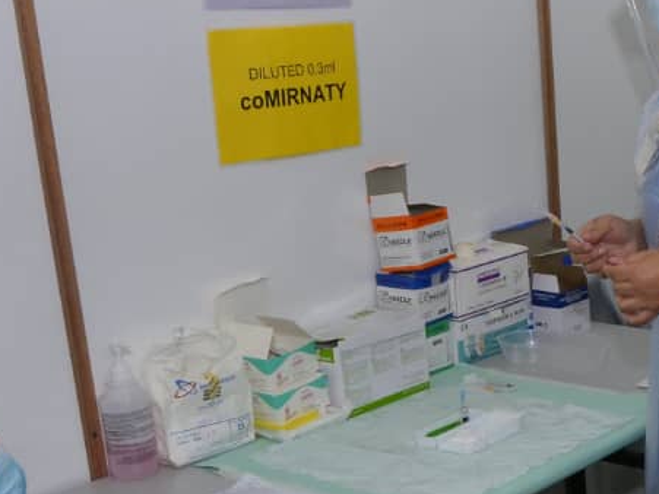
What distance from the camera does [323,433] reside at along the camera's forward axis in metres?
2.34

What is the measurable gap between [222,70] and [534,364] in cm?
88

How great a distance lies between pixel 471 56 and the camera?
291cm

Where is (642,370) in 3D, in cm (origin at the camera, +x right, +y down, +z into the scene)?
(64, 25, 254)

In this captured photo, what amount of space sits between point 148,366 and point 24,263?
0.28 m

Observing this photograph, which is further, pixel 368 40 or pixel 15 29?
pixel 368 40

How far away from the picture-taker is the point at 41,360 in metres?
2.20

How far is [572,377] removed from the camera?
254cm

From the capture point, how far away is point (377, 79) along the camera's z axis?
269 centimetres

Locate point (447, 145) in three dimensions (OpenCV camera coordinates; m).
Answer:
(0.27, -0.23, 2.86)

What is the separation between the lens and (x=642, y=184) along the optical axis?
2.19 meters

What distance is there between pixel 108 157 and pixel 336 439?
0.64 meters

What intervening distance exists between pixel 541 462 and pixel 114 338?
79cm

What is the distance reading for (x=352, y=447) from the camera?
88.6 inches

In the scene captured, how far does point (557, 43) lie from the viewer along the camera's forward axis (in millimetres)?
3120

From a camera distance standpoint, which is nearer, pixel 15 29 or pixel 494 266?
pixel 15 29

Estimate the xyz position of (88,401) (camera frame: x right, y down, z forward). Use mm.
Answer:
(-419, 272, 2257)

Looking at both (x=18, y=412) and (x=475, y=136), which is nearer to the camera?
(x=18, y=412)

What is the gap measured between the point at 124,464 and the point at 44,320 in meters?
0.28

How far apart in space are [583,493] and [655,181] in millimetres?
972

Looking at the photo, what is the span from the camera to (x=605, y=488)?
324 centimetres
